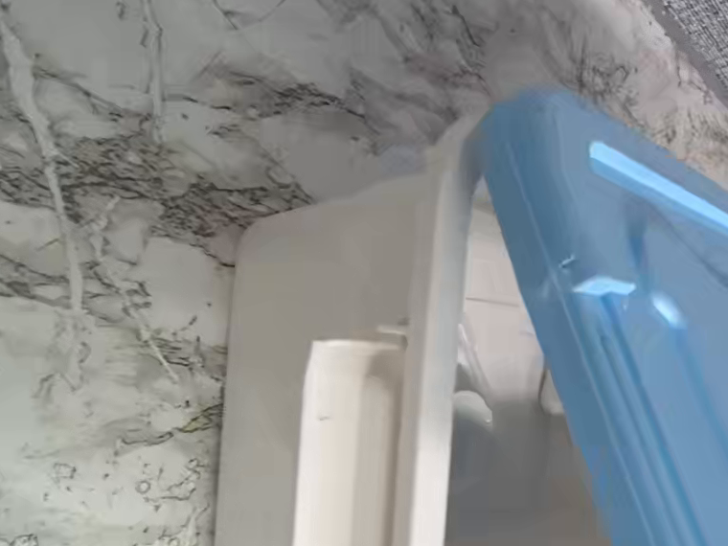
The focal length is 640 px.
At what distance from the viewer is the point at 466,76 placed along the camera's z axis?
0.426 m

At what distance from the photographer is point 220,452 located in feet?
1.047

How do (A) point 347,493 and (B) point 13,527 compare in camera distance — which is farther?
(B) point 13,527

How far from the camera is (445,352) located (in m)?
0.187

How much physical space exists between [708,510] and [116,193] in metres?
0.260

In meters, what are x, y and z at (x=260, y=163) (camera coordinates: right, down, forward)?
(-0.046, -0.049, 0.342)

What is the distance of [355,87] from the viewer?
373 millimetres

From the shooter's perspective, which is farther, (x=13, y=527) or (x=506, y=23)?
(x=506, y=23)

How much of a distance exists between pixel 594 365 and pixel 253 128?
234 mm

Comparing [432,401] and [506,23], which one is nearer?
[432,401]

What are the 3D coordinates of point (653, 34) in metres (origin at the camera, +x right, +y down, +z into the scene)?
(0.277, -0.212, 0.582)

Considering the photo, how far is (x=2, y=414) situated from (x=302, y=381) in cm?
15.0

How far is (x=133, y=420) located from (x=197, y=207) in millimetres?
93

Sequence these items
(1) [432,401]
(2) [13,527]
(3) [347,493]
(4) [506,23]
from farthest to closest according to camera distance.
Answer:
(4) [506,23], (2) [13,527], (3) [347,493], (1) [432,401]

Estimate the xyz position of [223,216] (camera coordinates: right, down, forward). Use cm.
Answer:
(-6.2, -2.3, 33.3)

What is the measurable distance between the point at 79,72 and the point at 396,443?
197 millimetres

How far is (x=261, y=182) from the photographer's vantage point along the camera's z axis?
343 mm

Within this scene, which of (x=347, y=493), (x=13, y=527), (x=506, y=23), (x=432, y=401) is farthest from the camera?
(x=506, y=23)

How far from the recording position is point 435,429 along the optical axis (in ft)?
0.609

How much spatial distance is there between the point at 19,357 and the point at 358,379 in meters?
0.150

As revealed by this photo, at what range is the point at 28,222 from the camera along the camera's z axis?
288 millimetres

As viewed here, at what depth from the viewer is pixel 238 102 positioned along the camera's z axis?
1.099 ft

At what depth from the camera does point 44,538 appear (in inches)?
11.39
